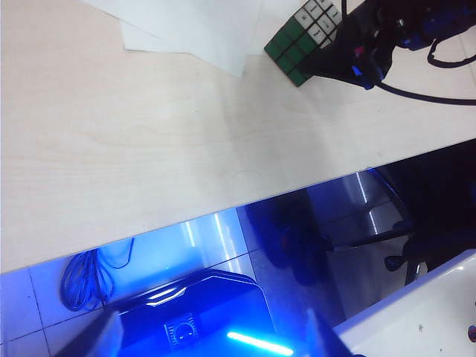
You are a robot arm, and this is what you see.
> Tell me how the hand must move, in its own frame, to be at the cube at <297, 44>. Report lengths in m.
right by 0.060; up by 0.033; forward by 0.302
